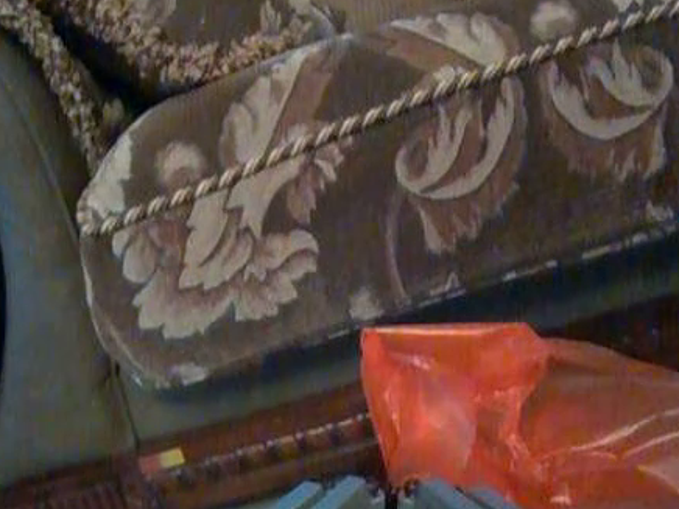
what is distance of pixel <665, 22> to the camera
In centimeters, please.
about 49.9 cm

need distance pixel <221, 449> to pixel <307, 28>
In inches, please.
about 17.1 in

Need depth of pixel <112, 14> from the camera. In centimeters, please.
about 57.5 cm

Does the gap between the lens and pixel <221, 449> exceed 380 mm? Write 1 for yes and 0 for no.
1

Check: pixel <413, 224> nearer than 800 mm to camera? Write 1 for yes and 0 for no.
1

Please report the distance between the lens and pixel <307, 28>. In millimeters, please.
about 707 mm

